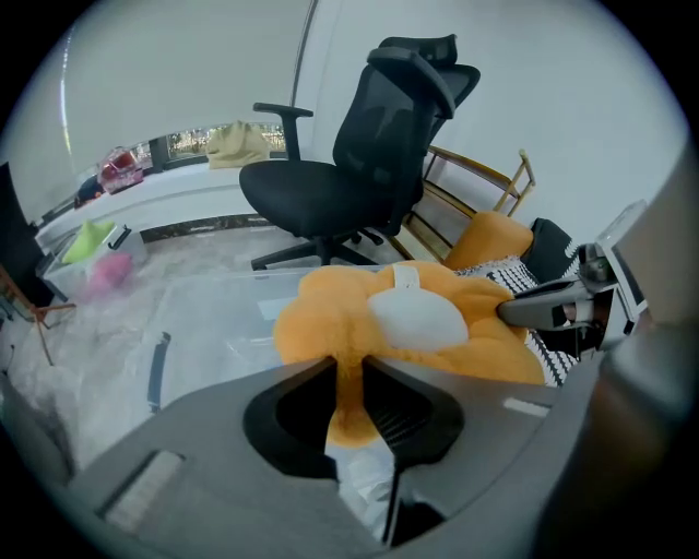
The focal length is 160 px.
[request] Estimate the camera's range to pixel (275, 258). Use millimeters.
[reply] 766
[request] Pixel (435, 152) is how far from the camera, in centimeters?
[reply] 85.6
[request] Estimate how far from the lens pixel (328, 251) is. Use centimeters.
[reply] 77.0
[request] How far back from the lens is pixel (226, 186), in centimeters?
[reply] 82.8
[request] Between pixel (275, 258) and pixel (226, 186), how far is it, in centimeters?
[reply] 65.3
